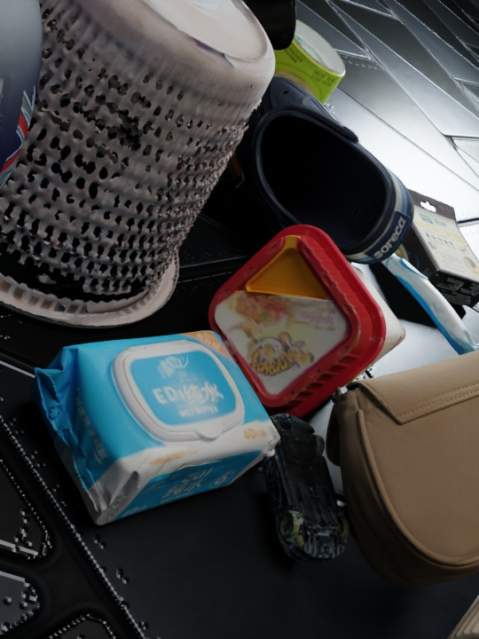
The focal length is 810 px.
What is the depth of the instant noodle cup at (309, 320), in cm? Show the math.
Edges: (249, 259), (346, 384)
Actual size across the view ~ 12.1 cm
Size in pixels = sqrt((346 - 249)**2 + (384 - 259)**2) = 158 px
Distance = focal length * actual size / size in pixels = 810 * 12.1 / 158 = 62.0 cm
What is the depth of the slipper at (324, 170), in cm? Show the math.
Edges: (253, 112), (394, 253)
Actual size across the view ~ 17.3 cm
Size in pixels = sqrt((394 - 253)**2 + (253 - 112)**2) = 199 px
Distance = focal length * actual size / size in pixels = 810 * 17.3 / 199 = 70.4 cm
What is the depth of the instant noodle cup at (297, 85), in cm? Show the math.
Edges: (300, 21), (243, 143)
Actual size across the view ~ 14.0 cm
Size in pixels = sqrt((300 - 243)**2 + (143 - 21)**2) = 135 px
Distance = focal length * actual size / size in pixels = 810 * 14.0 / 135 = 84.0 cm
